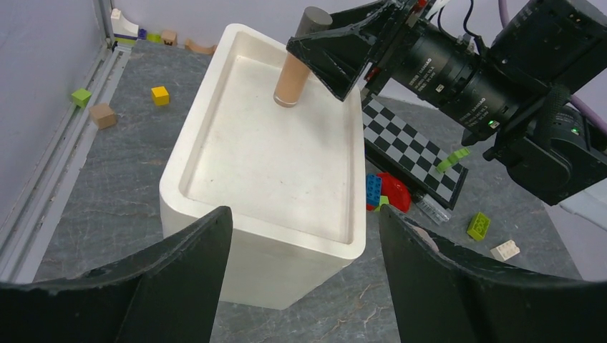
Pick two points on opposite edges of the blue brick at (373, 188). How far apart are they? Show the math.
True size ~ 6.7 cm
Opposite edges: (373, 175), (373, 206)
Size in pixels = 206 - 175 = 31 px
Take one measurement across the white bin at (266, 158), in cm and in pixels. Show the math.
True size ~ 19.6 cm
Opposite edges: (178, 139), (365, 220)
Size in pixels = sqrt((365 - 178)**2 + (220 - 139)**2) = 204 px
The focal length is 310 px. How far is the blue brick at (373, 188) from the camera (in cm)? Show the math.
Distance from the camera = focal length * true size / size in pixels = 310 * 6.7 / 31 = 67.0 cm
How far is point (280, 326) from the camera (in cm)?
47.0
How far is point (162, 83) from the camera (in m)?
0.650
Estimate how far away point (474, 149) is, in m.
0.893
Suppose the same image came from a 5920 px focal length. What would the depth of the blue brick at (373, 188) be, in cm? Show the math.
Distance from the camera = focal length * true size / size in pixels = 5920 * 6.7 / 31 = 1279.5 cm
